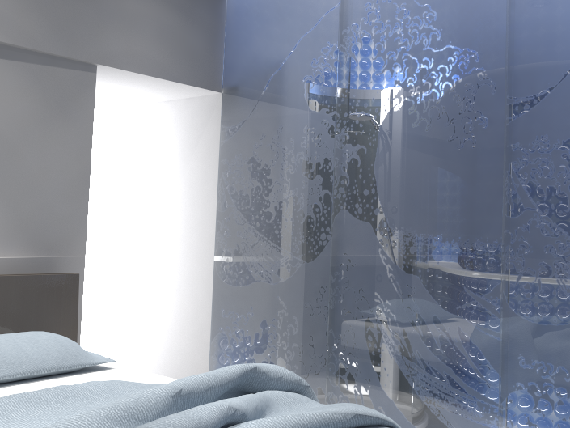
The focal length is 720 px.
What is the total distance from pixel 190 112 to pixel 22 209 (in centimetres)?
157

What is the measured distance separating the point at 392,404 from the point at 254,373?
134cm

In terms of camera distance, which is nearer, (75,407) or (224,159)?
(75,407)

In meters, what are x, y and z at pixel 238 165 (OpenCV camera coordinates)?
(-0.30, -0.32, 4.69)

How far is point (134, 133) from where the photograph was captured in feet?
18.2

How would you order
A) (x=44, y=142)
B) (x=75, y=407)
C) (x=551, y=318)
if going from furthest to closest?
(x=44, y=142) → (x=551, y=318) → (x=75, y=407)

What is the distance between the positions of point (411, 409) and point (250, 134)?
1977 millimetres

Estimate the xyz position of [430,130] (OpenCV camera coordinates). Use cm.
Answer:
(75, -43, 366)

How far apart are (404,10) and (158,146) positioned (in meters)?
2.28

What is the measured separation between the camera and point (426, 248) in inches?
144

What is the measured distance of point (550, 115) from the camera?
3.20 metres

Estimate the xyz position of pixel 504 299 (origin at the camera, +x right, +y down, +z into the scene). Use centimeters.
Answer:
(103, 40, 332)

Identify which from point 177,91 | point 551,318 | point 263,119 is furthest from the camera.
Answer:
point 177,91

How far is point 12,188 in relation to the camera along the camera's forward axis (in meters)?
3.83

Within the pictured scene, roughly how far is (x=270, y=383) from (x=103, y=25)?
245 cm

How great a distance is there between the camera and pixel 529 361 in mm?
3234

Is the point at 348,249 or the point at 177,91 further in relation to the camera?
the point at 177,91

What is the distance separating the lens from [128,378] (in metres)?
3.22

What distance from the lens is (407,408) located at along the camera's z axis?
3.70m

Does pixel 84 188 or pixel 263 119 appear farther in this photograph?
pixel 263 119

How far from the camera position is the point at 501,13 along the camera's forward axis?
11.2 ft

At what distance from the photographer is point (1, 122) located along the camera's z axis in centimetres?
377

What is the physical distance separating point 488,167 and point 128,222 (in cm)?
305
